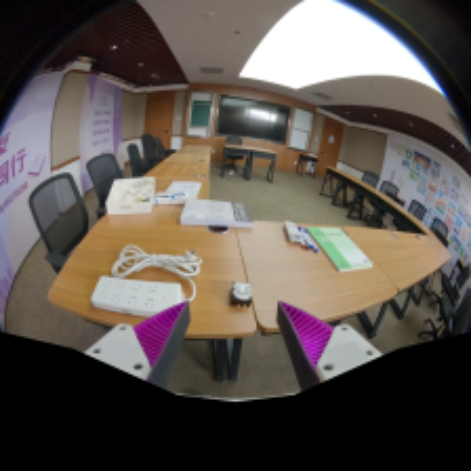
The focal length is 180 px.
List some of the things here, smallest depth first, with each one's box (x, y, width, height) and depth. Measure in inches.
- white power strip: [90, 275, 95, 40]; 13.4 in
- green book: [307, 227, 65, 44]; 27.6 in
- white box: [105, 177, 51, 37]; 28.6 in
- thick white book: [181, 200, 71, 27]; 29.0 in
- black mesh chair: [86, 153, 38, 66]; 48.9 in
- black mesh chair: [126, 143, 19, 34]; 71.7 in
- black mesh chair: [141, 132, 25, 38]; 92.1 in
- black mesh chair: [153, 137, 24, 21]; 114.1 in
- black mesh chair: [368, 181, 32, 46]; 118.4 in
- black mesh chair: [347, 170, 31, 49]; 140.3 in
- black mesh chair: [221, 137, 27, 40]; 151.7 in
- wooden door: [145, 90, 30, 59]; 175.2 in
- large black display screen: [217, 95, 73, 48]; 186.4 in
- whiteboard: [292, 107, 21, 25]; 195.6 in
- whiteboard: [288, 128, 21, 21]; 209.7 in
- wooden door: [315, 116, 28, 61]; 223.0 in

